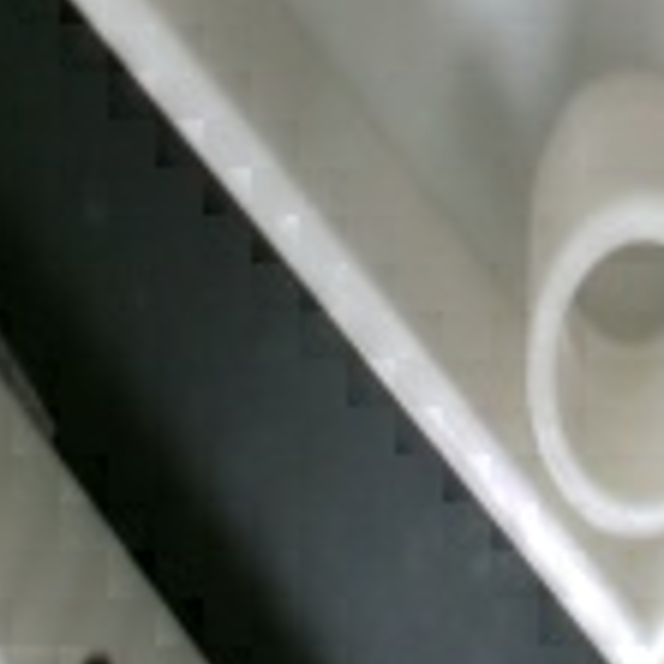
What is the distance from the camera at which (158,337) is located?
17.8 cm

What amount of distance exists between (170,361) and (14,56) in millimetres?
40

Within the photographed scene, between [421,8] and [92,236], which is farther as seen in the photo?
[92,236]

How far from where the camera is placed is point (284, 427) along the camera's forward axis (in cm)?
18.0

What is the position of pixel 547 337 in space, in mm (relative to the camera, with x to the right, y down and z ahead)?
(29, 1, 127)

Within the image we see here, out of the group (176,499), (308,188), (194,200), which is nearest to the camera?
(308,188)

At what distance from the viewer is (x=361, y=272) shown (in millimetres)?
131

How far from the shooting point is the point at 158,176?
168 millimetres

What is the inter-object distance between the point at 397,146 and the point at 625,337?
42 mm

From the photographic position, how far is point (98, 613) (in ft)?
0.585

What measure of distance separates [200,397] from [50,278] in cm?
2.9

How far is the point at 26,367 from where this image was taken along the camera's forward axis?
18.4 centimetres

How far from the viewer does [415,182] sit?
15.1 cm

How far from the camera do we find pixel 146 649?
183 mm

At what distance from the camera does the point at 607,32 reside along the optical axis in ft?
0.457

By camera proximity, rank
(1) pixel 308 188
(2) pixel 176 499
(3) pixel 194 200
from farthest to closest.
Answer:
(2) pixel 176 499 > (3) pixel 194 200 > (1) pixel 308 188

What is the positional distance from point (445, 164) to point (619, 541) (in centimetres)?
4.3

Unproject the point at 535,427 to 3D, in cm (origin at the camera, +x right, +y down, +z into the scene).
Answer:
(2.9, 0.8, 13.3)

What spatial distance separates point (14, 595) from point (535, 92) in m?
0.100

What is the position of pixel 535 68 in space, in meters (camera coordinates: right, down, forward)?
(0.031, -0.023, 0.143)

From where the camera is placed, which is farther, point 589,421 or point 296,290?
point 296,290

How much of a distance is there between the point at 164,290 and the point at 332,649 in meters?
0.054

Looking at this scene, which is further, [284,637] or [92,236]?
[284,637]
